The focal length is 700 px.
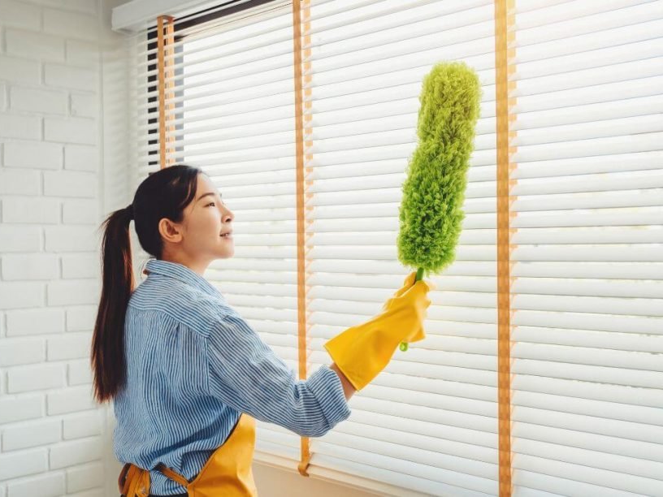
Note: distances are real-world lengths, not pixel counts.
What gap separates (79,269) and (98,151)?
1.54 feet

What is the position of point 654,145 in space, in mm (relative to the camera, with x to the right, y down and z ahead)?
(653, -208, 1458)

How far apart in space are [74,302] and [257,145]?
965 mm

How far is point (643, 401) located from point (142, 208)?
116 cm

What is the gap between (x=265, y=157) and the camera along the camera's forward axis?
7.33 feet

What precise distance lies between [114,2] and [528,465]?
7.46 ft

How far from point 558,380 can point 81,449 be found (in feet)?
5.98

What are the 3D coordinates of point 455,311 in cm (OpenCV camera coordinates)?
(31, 16, 176)

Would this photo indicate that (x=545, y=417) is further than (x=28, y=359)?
No

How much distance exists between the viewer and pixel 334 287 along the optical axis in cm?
206

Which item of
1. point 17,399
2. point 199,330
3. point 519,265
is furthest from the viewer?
point 17,399

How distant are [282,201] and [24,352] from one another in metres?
1.10

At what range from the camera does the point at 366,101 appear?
1.95m

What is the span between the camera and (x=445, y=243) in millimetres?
1457

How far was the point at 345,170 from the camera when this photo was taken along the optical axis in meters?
2.00

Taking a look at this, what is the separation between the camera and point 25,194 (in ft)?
8.11

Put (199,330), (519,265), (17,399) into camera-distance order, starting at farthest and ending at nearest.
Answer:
(17,399) → (519,265) → (199,330)

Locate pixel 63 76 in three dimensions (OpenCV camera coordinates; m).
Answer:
(-1.00, -0.64, 2.60)

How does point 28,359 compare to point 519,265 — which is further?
point 28,359

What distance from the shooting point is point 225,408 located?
4.91 ft

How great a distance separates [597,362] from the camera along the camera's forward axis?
5.03 ft

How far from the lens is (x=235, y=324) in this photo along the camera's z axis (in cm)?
138

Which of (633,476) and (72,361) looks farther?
(72,361)
